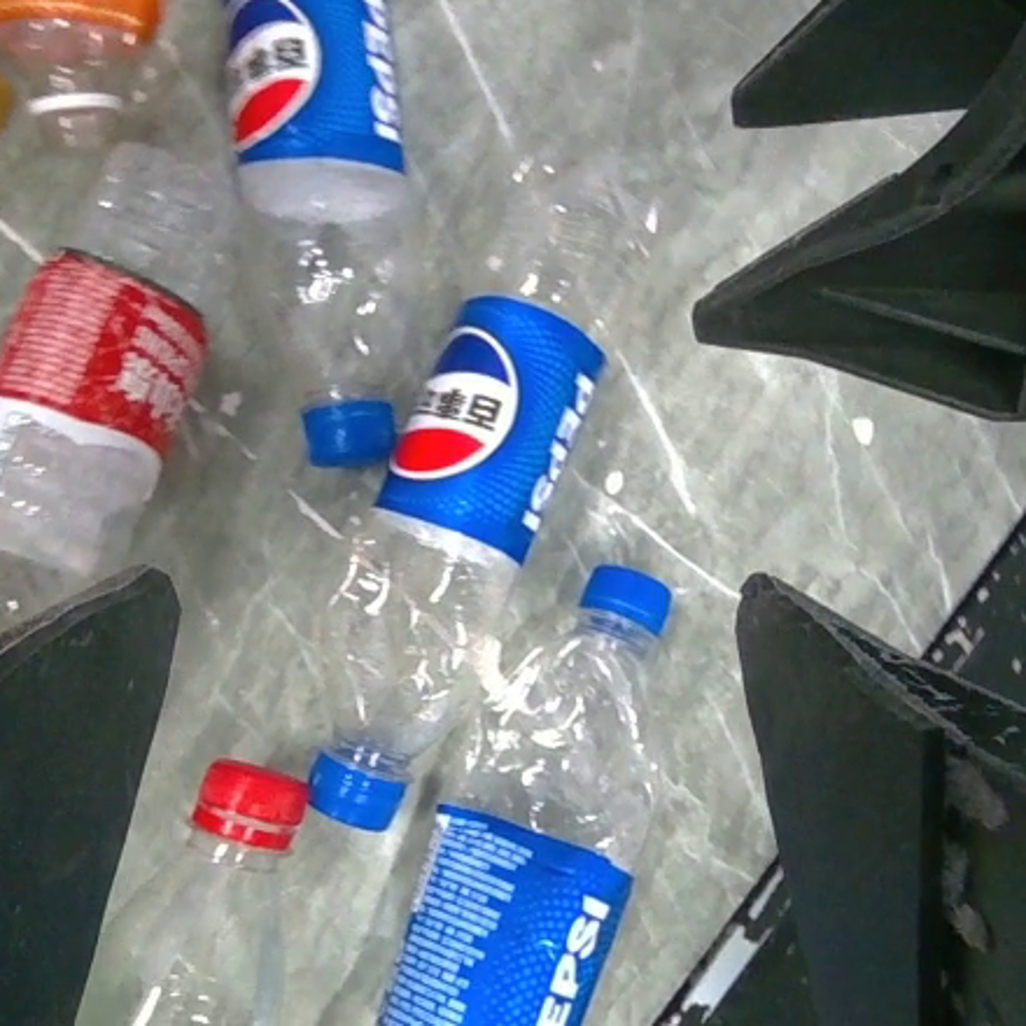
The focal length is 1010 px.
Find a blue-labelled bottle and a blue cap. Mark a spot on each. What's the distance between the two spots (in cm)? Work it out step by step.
Blue-labelled bottle: at (549, 803), depth ≈ 33.9 cm
Blue cap: at (623, 593), depth ≈ 34.0 cm
Difference across the image ≈ 7.5 cm
Depth difference = 34.0 − 33.9 = 0.1 cm
Total distance = √(difference across the image² + depth difference²) = √(7.5² + 0.1²) = 7.5 cm
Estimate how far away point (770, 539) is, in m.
0.384
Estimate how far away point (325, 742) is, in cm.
34.1
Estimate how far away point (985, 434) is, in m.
0.409
